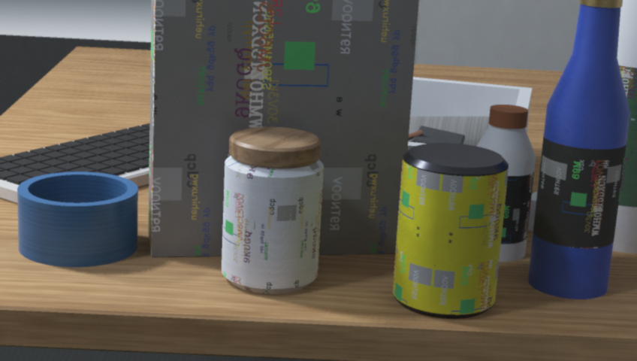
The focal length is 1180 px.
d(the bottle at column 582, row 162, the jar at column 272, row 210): 22.5 centimeters
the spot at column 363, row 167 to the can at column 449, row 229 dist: 13.8 centimeters
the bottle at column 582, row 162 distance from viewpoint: 84.9 centimeters
